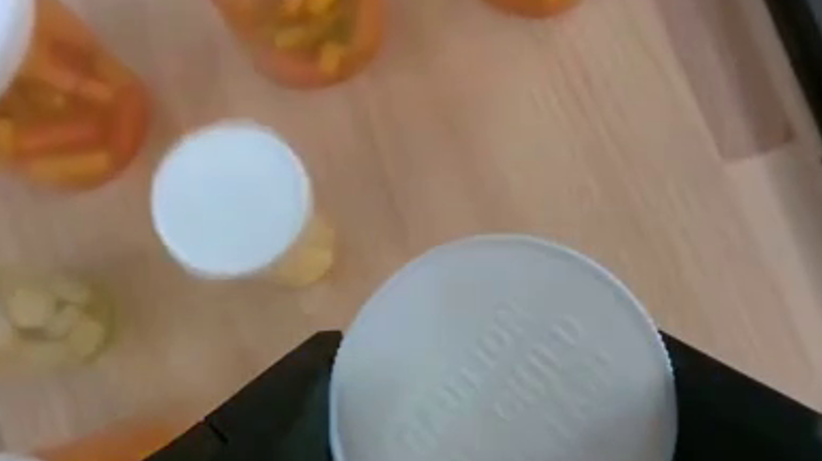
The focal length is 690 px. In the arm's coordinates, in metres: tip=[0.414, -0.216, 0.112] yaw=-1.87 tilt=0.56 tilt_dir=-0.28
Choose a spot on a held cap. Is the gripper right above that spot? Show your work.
Held cap: at (504, 410)
Going straight down, the gripper lands at: (509, 369)
Error right in the picture ~ -0.002 m
Error up in the picture ~ -0.006 m
Picture right, in the arm's axes = (cos(yaw), sin(yaw)) = (cos(-1.87), sin(-1.87)) = (-0.295, -0.956)
Picture up, in the arm's axes = (-sin(yaw), cos(yaw)) = (0.956, -0.295)
Move = error right * picture right + error up * picture up = -0.002 * (-0.295, -0.956) + (-0.006) * (0.956, -0.295) = (-0.005, 0.004) m
Target = tip + move = (0.414, -0.216) + (-0.005, 0.004) = (0.409, -0.212) m
Distance to move = sqrt((-0.005)**2 + 0.004**2) = 0.006 m
Lined up (within 0.02 m)? 0.006 < 0.02, so yes
